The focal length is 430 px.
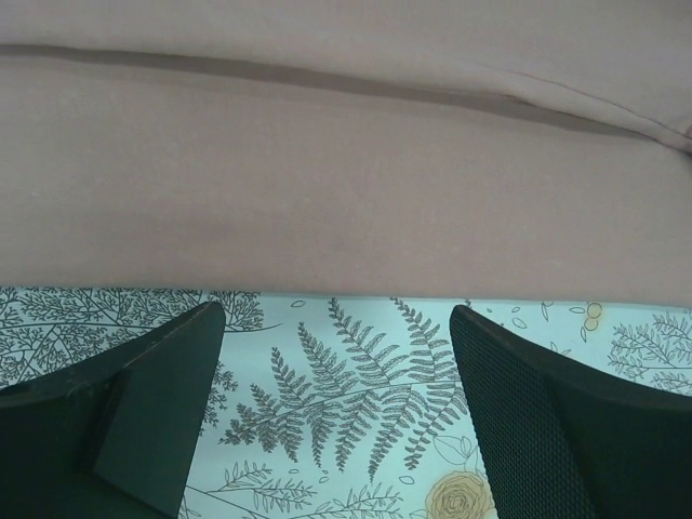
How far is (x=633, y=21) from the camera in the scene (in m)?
0.225

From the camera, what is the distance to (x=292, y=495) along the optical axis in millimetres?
218

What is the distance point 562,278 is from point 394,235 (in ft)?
0.327

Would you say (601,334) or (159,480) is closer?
(159,480)

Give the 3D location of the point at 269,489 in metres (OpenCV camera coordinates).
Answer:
(-0.035, 0.116, 0.216)

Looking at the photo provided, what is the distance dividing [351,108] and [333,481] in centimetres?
19.0

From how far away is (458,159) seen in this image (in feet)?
0.703

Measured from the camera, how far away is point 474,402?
0.401ft

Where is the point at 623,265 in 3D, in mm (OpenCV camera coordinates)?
(161, 1, 236)

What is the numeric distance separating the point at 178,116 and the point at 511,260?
0.180 m

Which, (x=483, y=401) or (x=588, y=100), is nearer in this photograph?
(x=483, y=401)

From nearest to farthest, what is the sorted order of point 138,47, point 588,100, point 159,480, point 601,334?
point 159,480 → point 138,47 → point 588,100 → point 601,334

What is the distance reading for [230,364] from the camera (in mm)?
205

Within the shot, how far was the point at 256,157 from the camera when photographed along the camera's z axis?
0.644 ft

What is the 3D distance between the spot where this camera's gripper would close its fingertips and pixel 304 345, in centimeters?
6.7

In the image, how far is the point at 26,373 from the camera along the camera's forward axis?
0.617 feet

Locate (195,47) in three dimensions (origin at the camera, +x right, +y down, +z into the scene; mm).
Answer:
(-63, -95, 185)

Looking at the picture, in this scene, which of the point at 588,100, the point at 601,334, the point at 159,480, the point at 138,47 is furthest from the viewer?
the point at 601,334

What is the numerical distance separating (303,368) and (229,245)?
70 mm

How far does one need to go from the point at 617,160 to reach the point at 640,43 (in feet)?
0.208

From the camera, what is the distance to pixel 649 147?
233mm

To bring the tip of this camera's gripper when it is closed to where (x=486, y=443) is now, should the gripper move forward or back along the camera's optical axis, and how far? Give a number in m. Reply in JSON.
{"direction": "back", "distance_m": 0.036}

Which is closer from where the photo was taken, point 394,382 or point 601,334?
point 394,382

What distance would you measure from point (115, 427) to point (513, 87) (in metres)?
0.204

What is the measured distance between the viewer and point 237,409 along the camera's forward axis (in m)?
0.208

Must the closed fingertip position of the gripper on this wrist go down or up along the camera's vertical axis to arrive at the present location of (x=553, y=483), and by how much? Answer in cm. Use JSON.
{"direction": "down", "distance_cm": 2.3}

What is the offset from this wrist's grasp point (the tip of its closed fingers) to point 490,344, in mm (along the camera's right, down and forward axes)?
(41, 3, -40)
